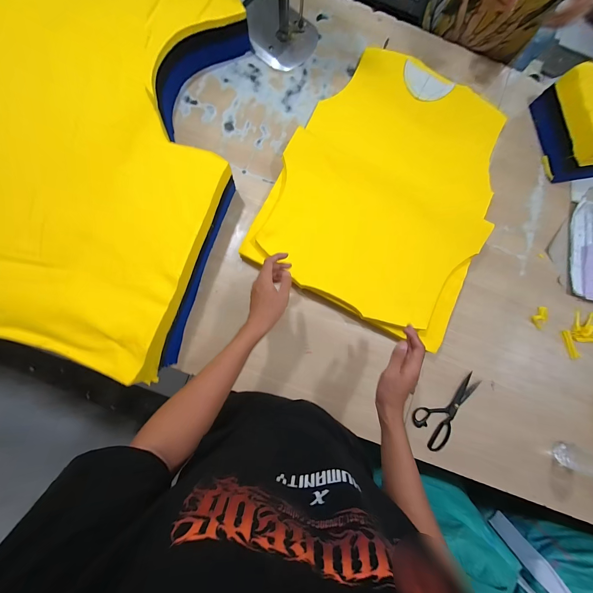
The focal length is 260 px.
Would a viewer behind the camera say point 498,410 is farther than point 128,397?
No

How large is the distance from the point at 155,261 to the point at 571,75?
3.786 feet

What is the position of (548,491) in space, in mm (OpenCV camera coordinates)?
(638, 493, 652)

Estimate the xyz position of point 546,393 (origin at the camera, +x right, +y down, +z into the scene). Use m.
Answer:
(0.654, 0.255, 0.673)

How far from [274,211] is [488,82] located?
2.654 feet

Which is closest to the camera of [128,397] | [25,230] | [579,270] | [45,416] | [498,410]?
[25,230]

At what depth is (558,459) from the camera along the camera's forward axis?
653 millimetres

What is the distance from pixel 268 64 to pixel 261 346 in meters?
0.796

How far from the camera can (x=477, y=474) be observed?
625 mm

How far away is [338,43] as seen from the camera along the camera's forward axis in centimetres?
75.3

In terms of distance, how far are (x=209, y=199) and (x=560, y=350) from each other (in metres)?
0.979

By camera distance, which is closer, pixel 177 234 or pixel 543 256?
pixel 177 234

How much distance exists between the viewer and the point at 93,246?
502 millimetres

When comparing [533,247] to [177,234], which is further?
[533,247]

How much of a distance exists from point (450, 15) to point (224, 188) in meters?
0.852

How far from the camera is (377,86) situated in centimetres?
74.8

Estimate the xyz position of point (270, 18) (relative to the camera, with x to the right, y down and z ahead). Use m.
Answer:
(-0.076, -0.801, 0.741)

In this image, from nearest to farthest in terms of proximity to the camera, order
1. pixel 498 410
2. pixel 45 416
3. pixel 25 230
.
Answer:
pixel 25 230, pixel 498 410, pixel 45 416

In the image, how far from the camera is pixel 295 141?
24.92 inches

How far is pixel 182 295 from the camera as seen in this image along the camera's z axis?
0.568 meters

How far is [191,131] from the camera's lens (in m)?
0.698

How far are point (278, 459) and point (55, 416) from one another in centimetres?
129.9

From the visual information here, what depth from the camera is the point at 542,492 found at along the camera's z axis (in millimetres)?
650
